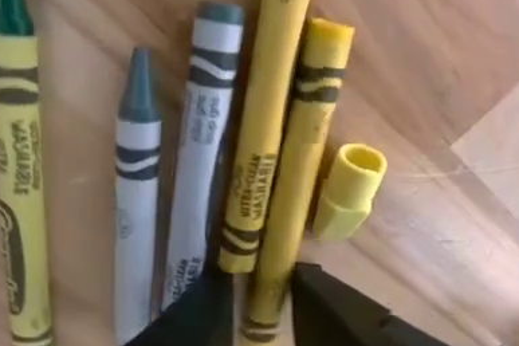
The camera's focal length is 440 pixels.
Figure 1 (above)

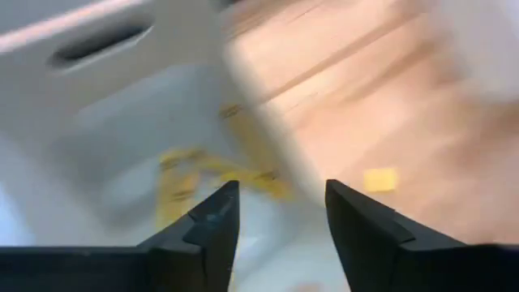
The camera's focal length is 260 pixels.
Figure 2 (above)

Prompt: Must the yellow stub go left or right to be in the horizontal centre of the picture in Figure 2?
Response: left

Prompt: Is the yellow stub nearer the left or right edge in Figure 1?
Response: right

